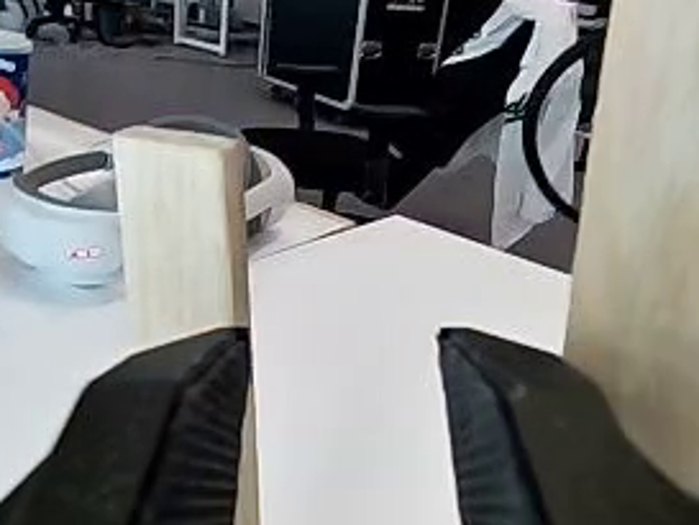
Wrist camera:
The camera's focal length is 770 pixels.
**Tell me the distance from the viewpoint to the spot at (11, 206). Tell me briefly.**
Roughly 64 centimetres from the viewpoint.

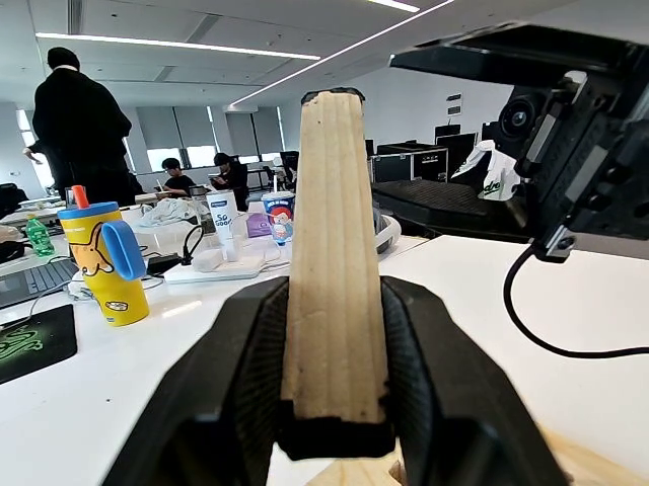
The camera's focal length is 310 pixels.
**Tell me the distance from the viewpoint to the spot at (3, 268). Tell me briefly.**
Roughly 101 centimetres from the viewpoint.

